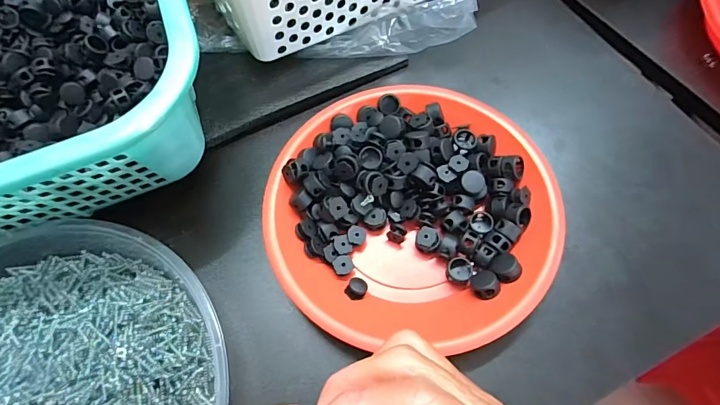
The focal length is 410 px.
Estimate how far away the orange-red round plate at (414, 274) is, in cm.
28.7
